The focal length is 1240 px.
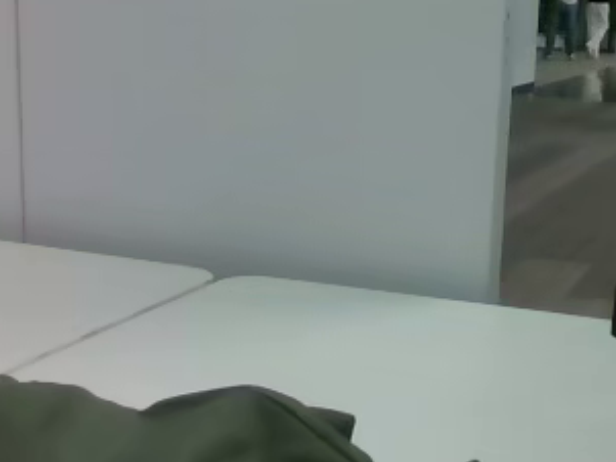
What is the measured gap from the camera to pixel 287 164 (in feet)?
3.08

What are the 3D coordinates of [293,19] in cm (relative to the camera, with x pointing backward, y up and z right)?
(-91.3, 15.4, -1.0)

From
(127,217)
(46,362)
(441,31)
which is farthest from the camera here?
(127,217)

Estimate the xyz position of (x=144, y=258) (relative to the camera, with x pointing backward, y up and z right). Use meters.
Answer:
(-0.999, -0.022, -0.128)

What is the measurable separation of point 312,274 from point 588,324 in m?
0.23

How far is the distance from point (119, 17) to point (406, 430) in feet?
1.55

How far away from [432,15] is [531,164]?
4.84 metres

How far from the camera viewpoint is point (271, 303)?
0.85 meters

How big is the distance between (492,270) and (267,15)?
0.819 feet

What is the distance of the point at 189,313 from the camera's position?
82.2 centimetres

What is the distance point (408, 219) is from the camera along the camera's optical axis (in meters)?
0.91

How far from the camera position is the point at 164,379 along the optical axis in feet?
2.28

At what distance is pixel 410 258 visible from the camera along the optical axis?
91.6cm

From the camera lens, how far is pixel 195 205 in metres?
0.97

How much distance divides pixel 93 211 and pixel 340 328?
0.966 feet

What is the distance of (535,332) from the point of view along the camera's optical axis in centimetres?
79.6

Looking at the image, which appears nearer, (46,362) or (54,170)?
(46,362)

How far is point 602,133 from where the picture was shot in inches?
256.58

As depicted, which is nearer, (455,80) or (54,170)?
(455,80)

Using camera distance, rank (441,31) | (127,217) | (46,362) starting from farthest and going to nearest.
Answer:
1. (127,217)
2. (441,31)
3. (46,362)

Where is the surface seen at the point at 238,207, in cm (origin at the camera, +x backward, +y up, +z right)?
(-95.9, 1.8, -5.3)

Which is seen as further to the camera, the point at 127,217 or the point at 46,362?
the point at 127,217

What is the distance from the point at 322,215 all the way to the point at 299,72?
108 mm
